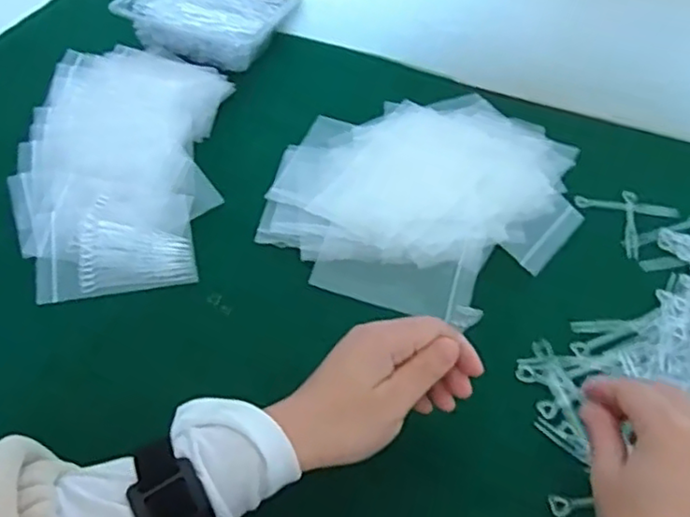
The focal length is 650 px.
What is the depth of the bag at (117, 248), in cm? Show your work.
Edges: (37, 250), (194, 250)
Actual span ≈ 12.9 cm
Span in pixels = 194 − 37 = 157 px
Depth = focal length × actual span ÷ span in pixels = 650 × 12.9 ÷ 157 = 53.4 cm
